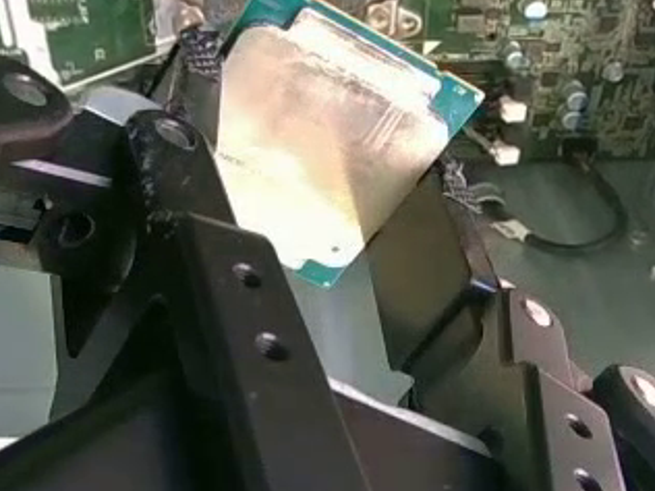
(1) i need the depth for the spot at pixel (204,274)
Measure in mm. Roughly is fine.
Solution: approximately 83 mm
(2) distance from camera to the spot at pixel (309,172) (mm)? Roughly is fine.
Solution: approximately 149 mm
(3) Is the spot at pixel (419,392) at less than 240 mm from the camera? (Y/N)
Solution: Y
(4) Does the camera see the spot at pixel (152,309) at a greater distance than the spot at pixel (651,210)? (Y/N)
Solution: N
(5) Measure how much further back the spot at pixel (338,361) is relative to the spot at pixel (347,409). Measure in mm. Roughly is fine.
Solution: approximately 177 mm
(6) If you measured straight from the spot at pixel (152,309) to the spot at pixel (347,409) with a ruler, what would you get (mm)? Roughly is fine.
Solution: approximately 23 mm
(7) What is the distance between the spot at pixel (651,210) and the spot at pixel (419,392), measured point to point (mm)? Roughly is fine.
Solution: approximately 220 mm
